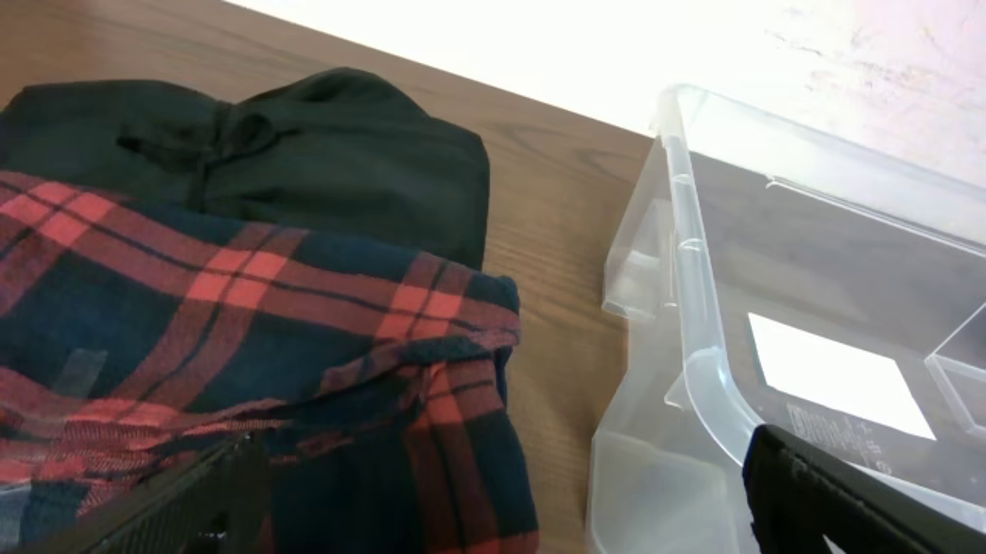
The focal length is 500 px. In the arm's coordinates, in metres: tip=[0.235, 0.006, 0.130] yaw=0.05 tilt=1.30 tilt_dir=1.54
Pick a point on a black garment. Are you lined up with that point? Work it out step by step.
Black garment: at (324, 156)
Where the gripper would land if it went straight down: below the picture
Gap right in the picture ≈ -0.086 m
Gap up in the picture ≈ 0.232 m
Picture right, in the arm's axes = (cos(yaw), sin(yaw)) = (cos(0.05), sin(0.05)) = (0.999, 0.050)
Picture up, in the arm's axes = (-sin(yaw), cos(yaw)) = (-0.050, 0.999)
Move = gap right · picture right + gap up · picture up = -0.086 · (0.999, 0.050) + 0.232 · (-0.050, 0.999) = (-0.098, 0.227) m
New position = tip + move = (0.235, 0.006) + (-0.098, 0.227) = (0.137, 0.233) m
Distance to move = √((-0.098)² + 0.227²) = 0.247 m
Lined up (within 0.02 m)? 0.247 ≥ 0.02, so no
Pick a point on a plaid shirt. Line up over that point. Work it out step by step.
Plaid shirt: at (201, 328)
Where the gripper would land if it went straight down: below the picture
Gap right in the picture ≈ -0.100 m
Gap up in the picture ≈ 0.090 m
Picture right, in the arm's axes = (cos(yaw), sin(yaw)) = (cos(0.05), sin(0.05)) = (0.999, 0.050)
Picture up, in the arm's axes = (-sin(yaw), cos(yaw)) = (-0.050, 0.999)
Move = gap right · picture right + gap up · picture up = -0.100 · (0.999, 0.050) + 0.090 · (-0.050, 0.999) = (-0.104, 0.085) m
New position = tip + move = (0.235, 0.006) + (-0.104, 0.085) = (0.131, 0.091) m
Distance to move = √((-0.104)² + 0.085²) = 0.134 m
Lined up already (within 0.02 m)? 0.134 ≥ 0.02, so no
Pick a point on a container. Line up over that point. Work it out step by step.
Container: at (795, 262)
Where the gripper would land if it went straight down: below the picture
Gap right in the picture ≈ 0.265 m
Gap up in the picture ≈ 0.244 m
Picture right, in the arm's axes = (cos(yaw), sin(yaw)) = (cos(0.05), sin(0.05)) = (0.999, 0.050)
Picture up, in the arm's axes = (-sin(yaw), cos(yaw)) = (-0.050, 0.999)
Move = gap right · picture right + gap up · picture up = 0.265 · (0.999, 0.050) + 0.244 · (-0.050, 0.999) = (0.253, 0.257) m
New position = tip + move = (0.235, 0.006) + (0.253, 0.257) = (0.488, 0.263) m
Distance to move = √(0.253² + 0.257²) = 0.361 m
Lined up already (within 0.02 m)? 0.361 ≥ 0.02, so no
